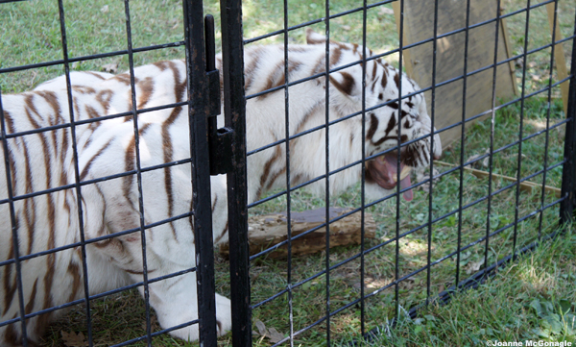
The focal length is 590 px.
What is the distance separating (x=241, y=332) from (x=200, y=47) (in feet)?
3.14

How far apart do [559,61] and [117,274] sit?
11.1 feet

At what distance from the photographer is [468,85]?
14.5 feet

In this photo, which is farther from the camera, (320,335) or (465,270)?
(465,270)

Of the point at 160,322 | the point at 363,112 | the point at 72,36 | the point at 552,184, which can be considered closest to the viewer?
the point at 363,112

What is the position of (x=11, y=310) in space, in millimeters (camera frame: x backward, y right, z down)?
(-2223, -1043, 517)

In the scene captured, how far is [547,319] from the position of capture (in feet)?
8.19

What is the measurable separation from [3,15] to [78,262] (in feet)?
9.28

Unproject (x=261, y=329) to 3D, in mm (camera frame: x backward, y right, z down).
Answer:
(-2518, -113, 663)

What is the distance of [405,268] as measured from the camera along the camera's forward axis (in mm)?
3131

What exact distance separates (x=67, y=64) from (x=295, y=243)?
1.95m

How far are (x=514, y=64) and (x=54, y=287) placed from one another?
167 inches

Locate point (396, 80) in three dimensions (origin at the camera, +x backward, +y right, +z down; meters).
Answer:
(-2.76, 0.51, -0.44)

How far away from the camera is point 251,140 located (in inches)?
96.3

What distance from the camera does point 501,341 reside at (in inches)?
93.2

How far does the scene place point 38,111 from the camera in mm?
2232

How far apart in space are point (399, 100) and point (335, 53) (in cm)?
62

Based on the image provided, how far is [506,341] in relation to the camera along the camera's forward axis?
2365 mm

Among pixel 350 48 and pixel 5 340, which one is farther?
pixel 350 48

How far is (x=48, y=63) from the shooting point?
1.38m

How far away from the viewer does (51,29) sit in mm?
4367

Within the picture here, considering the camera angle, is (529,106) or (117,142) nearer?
(117,142)

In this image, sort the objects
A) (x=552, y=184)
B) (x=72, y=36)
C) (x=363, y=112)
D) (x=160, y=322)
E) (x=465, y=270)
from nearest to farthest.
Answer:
(x=363, y=112) < (x=160, y=322) < (x=465, y=270) < (x=552, y=184) < (x=72, y=36)
